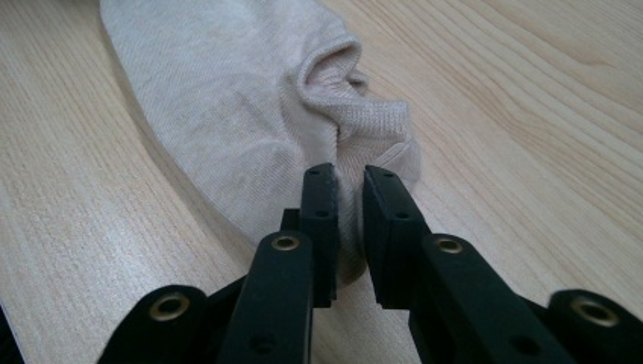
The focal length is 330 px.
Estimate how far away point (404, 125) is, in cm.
11.5
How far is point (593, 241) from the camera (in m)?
0.123
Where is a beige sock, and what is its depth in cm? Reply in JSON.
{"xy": [249, 85], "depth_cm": 12.3}
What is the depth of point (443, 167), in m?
0.132
